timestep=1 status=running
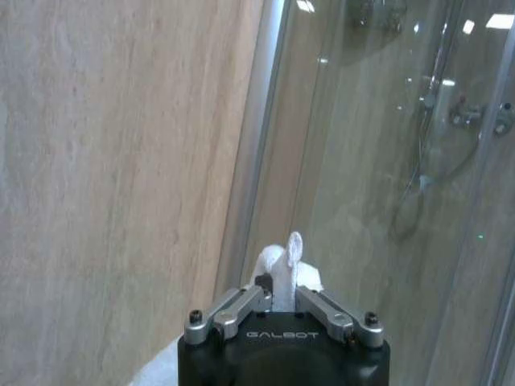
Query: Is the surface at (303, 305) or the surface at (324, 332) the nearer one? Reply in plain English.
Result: In this photo, of the surface at (303, 305) and the surface at (324, 332), the one closer to the camera is the surface at (324, 332).
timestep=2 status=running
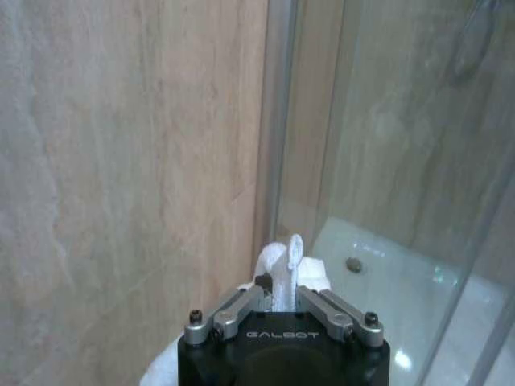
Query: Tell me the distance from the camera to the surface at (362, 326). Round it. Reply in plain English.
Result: Relative to the camera, the surface at (362, 326) sits at a depth of 0.12 meters.
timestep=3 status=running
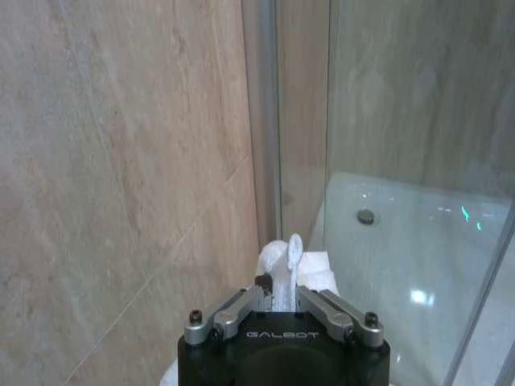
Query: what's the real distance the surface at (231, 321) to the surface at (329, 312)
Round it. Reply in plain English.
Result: Going straight from the surface at (231, 321) to the surface at (329, 312) covers 0.05 meters.
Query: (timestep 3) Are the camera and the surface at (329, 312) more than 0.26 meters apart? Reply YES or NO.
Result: NO
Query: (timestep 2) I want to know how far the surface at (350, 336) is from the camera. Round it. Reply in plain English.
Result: The camera is separated from the surface at (350, 336) by 0.12 meters.
